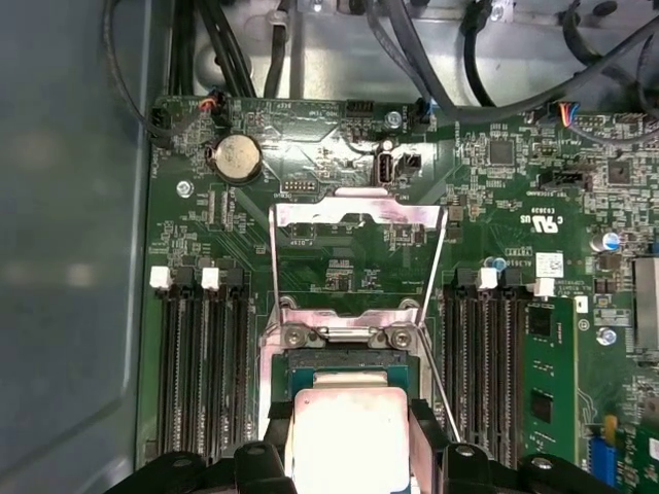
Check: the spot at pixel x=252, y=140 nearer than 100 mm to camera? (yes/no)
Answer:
No.
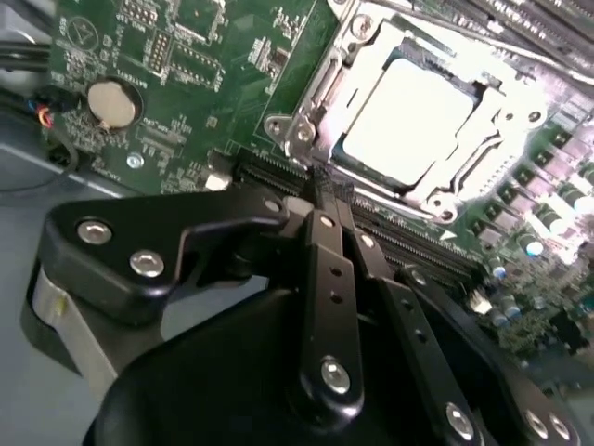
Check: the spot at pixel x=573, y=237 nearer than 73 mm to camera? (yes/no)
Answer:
No.
